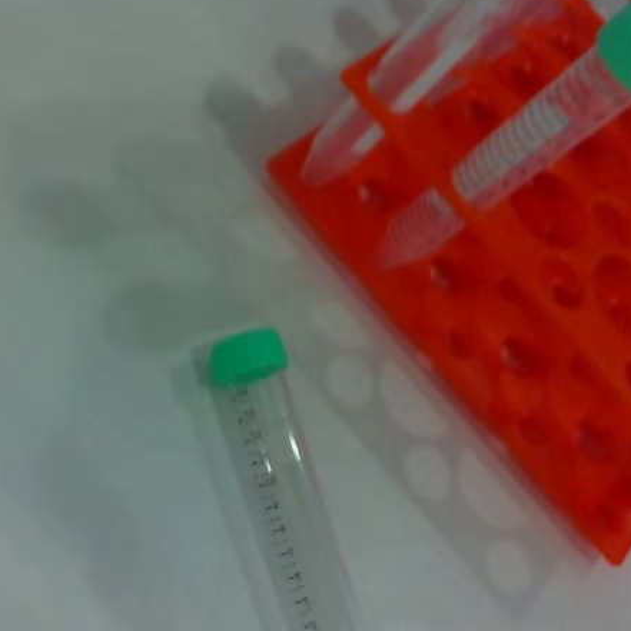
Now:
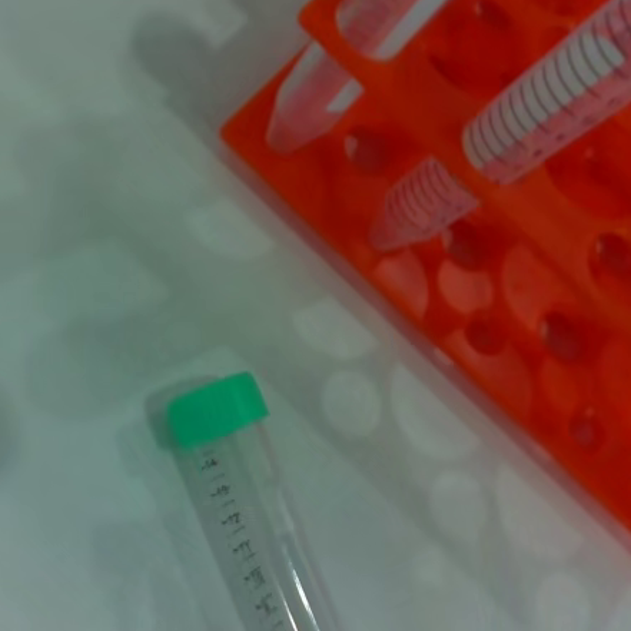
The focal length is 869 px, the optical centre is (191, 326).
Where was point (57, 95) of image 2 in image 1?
[147, 122]
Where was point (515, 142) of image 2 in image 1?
[491, 177]
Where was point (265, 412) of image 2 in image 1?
[286, 365]
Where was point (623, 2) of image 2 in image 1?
[569, 78]
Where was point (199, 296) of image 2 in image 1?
[240, 283]
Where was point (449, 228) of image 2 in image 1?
[436, 260]
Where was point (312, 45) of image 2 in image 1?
[347, 99]
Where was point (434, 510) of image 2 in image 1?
[409, 473]
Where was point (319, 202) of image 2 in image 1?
[337, 227]
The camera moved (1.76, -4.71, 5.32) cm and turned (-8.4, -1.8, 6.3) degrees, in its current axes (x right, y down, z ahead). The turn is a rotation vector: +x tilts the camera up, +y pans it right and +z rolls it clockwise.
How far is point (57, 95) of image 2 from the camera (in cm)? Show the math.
Match in image 1: (147, 122)
Lens distortion: small
Corrected for the turn = (147, 122) rotated by (8.4, 1.8, -6.3) degrees = (143, -13)
Disparity in y = -13 - 95 = -108 px
Pixels from centre = -13 - 326 = -339 px
Depth = (focal length × move down - pixels from centre × move ahead) / disparity = (869 × (-4.71) - (-339) × 5.32) / (-108) = (-4092.99 - (-1803.48)) / (-108) = -2289.51 / (-108) = 21.2 cm
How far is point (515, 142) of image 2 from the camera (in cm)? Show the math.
Match in image 1: (491, 177)
Lens distortion: small
Corrected for the turn = (491, 177) rotated by (8.4, 1.8, -6.3) degrees = (508, 3)
Disparity in y = 3 - 142 = -139 px
Pixels from centre = 3 - 326 = -323 px
Depth = (focal length × move down - pixels from centre × move ahead) / disparity = (869 × (-4.71) - (-323) × 5.32) / (-139) = (-4092.99 - (-1718.36)) / (-139) = -2374.63 / (-139) = 17.1 cm
